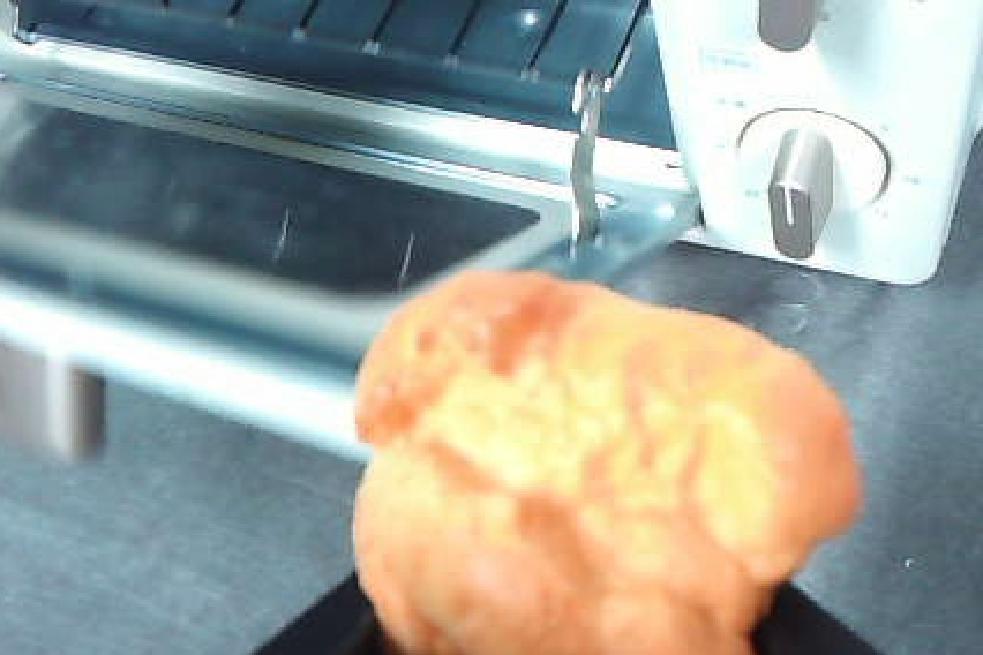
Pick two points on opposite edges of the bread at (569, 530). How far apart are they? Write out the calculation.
Actual size ≈ 3.7 cm
Edge pixels: (371, 465), (770, 596)
Size in the image = √((770 − 371)² + (596 − 465)²) = 420 px
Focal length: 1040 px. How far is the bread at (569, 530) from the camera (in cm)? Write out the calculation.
Distance from the camera = focal length × actual size ÷ size in the image = 1040 × 3.7 ÷ 420 = 9.2 cm
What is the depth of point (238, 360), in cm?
18.7
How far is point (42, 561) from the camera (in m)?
0.33
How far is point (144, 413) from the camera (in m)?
0.35
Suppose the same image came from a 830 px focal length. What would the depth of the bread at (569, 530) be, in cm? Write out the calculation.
Distance from the camera = focal length × actual size ÷ size in the image = 830 × 3.7 ÷ 420 = 7.3 cm
